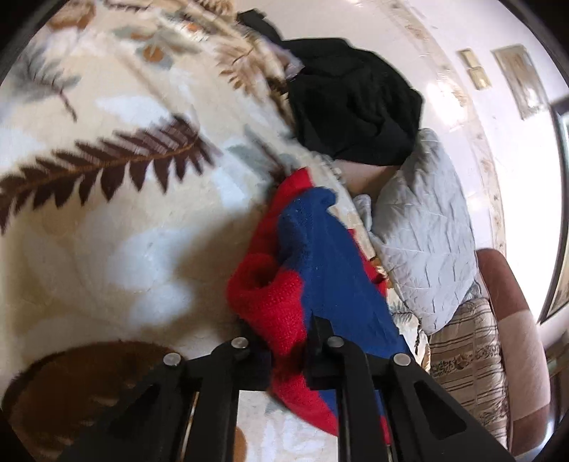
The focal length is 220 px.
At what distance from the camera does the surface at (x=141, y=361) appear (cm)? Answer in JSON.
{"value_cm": 7.5}
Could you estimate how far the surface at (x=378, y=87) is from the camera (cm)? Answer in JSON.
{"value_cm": 44.5}
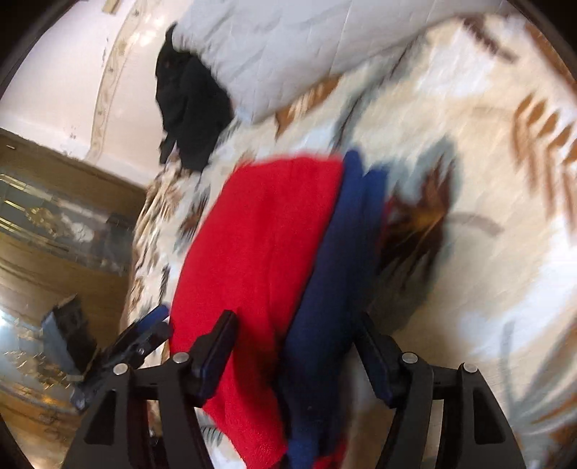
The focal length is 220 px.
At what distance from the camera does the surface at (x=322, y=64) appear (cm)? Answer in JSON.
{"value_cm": 20.5}
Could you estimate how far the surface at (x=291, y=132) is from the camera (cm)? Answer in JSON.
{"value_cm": 26.7}
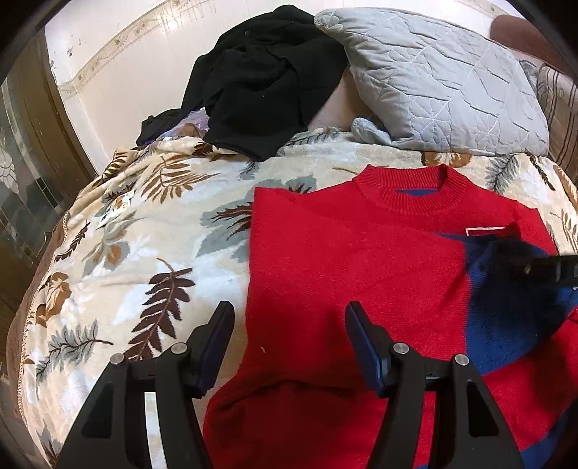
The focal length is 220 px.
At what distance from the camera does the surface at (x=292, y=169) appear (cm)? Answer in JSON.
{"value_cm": 30.5}
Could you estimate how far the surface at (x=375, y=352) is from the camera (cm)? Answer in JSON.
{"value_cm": 7.5}
